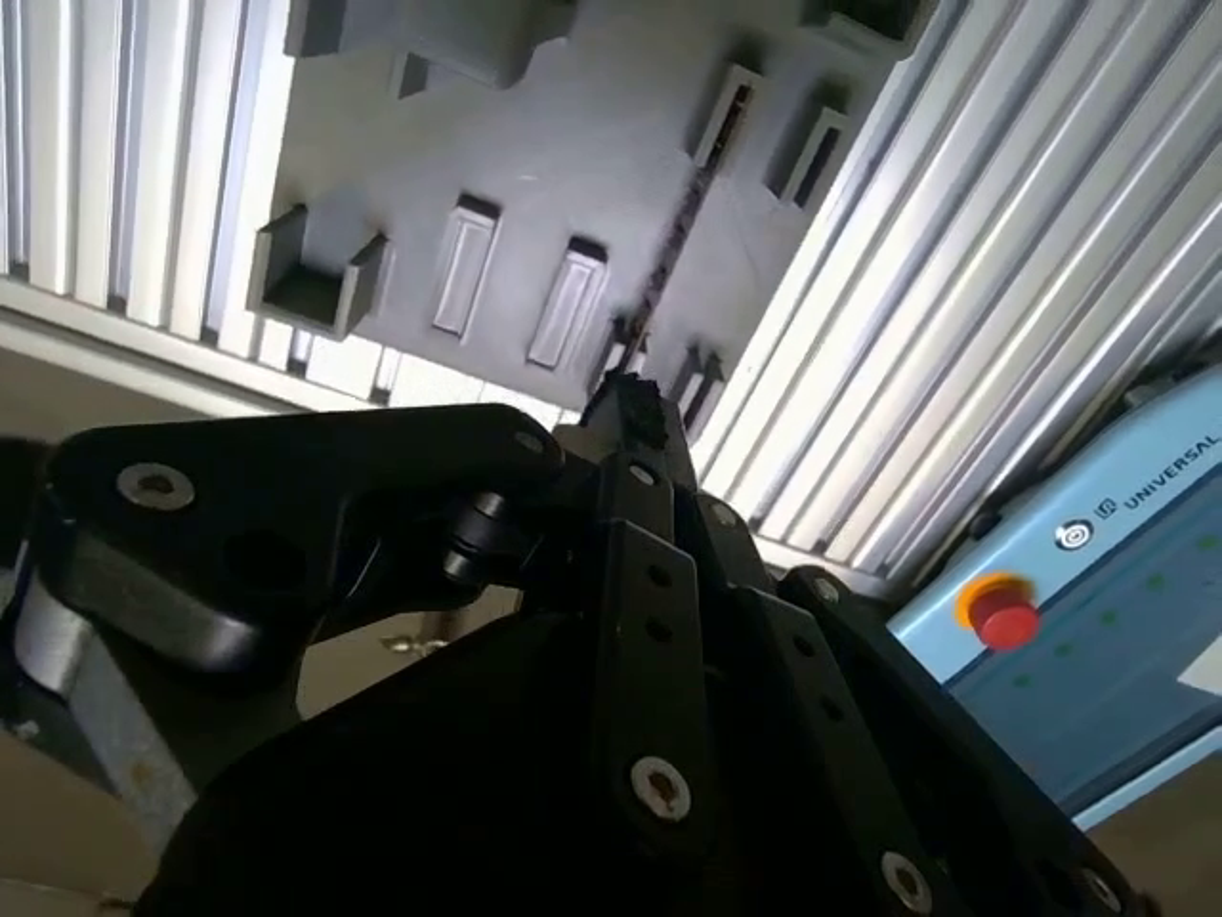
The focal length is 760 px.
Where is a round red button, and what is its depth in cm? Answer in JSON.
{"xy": [1003, 616], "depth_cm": 34.9}
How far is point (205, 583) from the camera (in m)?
0.07
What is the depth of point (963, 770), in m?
0.09
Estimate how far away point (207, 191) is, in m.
0.31
